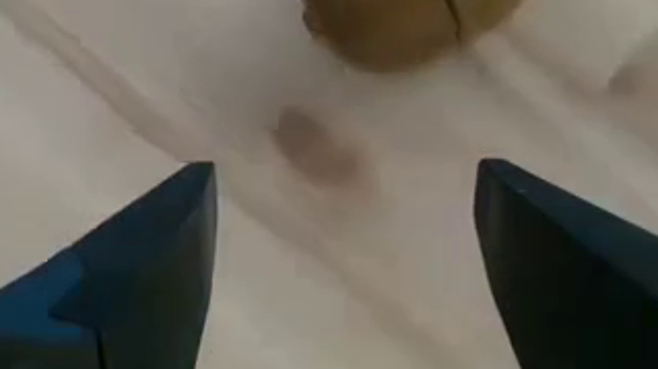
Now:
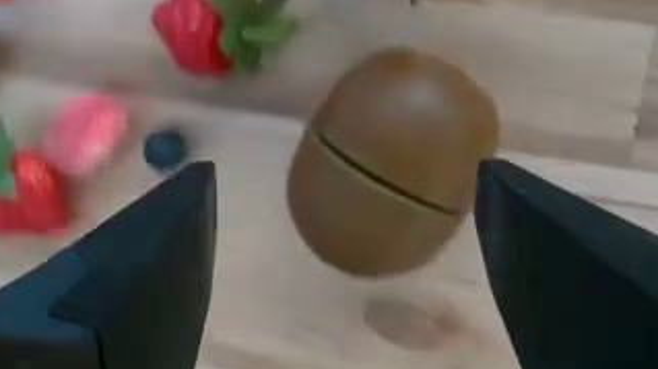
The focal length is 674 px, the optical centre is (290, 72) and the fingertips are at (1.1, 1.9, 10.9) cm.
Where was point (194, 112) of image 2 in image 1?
out of view
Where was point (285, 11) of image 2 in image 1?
out of view
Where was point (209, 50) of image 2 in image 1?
out of view
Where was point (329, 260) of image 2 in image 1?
[316, 21]
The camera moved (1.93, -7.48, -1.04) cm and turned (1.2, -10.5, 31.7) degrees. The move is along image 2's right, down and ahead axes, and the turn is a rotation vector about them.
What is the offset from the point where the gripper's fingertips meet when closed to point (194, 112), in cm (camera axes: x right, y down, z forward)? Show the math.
In image 1: out of view, so can't triangulate
Depth by eye ≈ 23.0 cm
Right of the camera = (x - centre x) · depth / focal length = (194 - 290) · 23.0 / 674 = -3.3 cm
Down from the camera = (y - centre y) · depth / focal length = (112 - 72) · 23.0 / 674 = 1.4 cm
Offset = (right, down, depth) - fingertips = (-3.3, 1.4, 23.0) - (1.1, 1.9, 10.9) = (-4.4, -0.5, 12.1) cm
If I closed now, would that point be between the fingertips? no
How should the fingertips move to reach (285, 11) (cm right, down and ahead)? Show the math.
In image 1: out of view, so can't triangulate
Depth by eye ≈ 21.2 cm
Right of the camera = (x - centre x) · depth / focal length = (285 - 290) · 21.2 / 674 = -0.2 cm
Down from the camera = (y - centre y) · depth / focal length = (11 - 72) · 21.2 / 674 = -1.9 cm
Offset = (right, down, depth) - fingertips = (-0.2, -1.9, 21.2) - (1.1, 1.9, 10.9) = (-1.3, -3.8, 10.3) cm
If I closed now, would that point be between the fingertips? no
